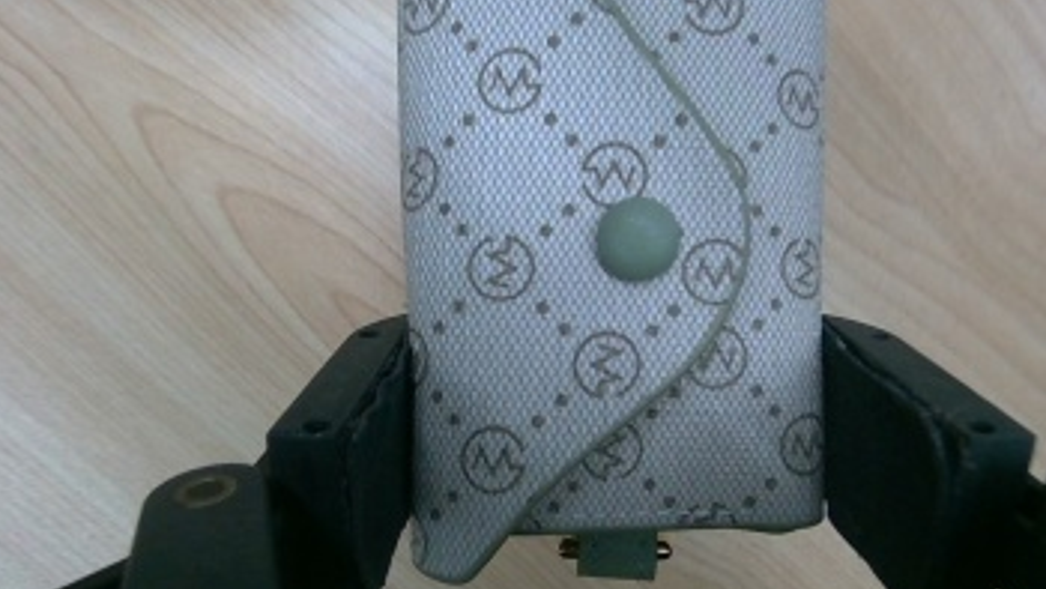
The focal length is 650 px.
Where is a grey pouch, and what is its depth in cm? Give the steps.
Location: (617, 258)
Edges: (410, 270), (820, 270)
Size in pixels = 820 - 410 = 410 px
Real size ≈ 5.5 cm
Distance = focal length * real size / size in pixels = 650 * 5.5 / 410 = 8.7 cm
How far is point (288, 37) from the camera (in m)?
0.169
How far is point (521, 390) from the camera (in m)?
0.084
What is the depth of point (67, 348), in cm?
16.0
